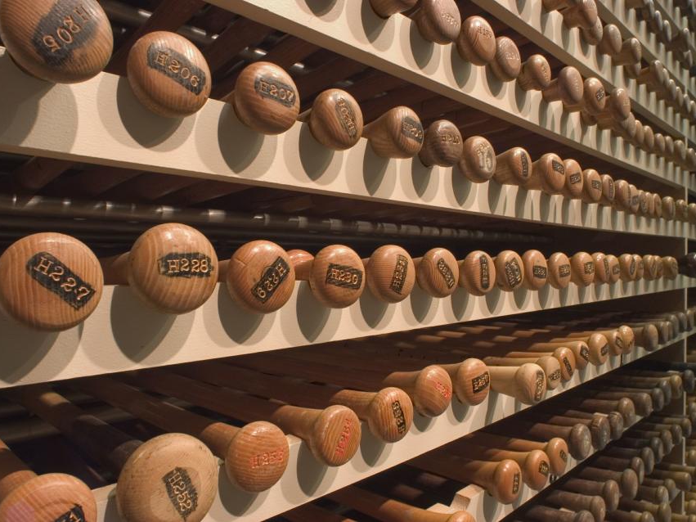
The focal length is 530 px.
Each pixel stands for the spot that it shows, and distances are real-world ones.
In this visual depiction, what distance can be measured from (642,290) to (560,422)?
0.41 meters

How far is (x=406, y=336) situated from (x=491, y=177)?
1.28 ft

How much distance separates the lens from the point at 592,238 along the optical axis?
4.47 feet

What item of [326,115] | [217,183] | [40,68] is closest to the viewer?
[40,68]

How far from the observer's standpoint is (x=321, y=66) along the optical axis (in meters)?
0.70

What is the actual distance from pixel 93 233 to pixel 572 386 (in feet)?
2.55

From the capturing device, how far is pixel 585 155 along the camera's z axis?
1265mm

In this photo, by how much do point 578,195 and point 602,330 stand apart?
1.11ft

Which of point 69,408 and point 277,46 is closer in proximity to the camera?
point 69,408

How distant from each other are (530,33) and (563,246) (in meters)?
0.73

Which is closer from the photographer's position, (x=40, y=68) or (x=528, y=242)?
(x=40, y=68)

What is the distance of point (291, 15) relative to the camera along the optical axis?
18.5 inches

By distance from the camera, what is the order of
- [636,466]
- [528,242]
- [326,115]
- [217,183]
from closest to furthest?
[326,115] → [217,183] → [636,466] → [528,242]

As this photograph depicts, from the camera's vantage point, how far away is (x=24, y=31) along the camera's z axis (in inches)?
11.8

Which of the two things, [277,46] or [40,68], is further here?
[277,46]

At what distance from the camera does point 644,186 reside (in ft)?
4.70

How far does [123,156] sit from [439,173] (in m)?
0.38

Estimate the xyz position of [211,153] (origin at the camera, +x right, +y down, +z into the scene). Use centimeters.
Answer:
(-11, -9, 43)

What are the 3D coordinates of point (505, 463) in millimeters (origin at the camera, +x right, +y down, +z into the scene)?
(212, 274, 721)

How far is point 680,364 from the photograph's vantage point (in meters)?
1.41

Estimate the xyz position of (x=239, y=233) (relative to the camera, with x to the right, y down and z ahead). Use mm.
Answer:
(-147, -37, 719)

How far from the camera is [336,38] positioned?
1.68 feet

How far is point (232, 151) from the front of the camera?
0.44 m
